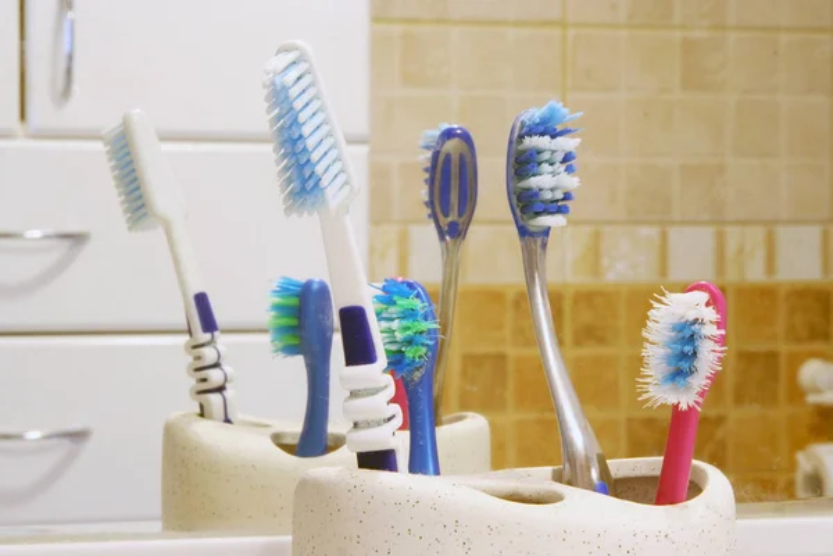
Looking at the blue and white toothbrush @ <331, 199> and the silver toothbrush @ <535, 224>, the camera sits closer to the blue and white toothbrush.
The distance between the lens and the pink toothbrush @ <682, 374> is 35 cm.
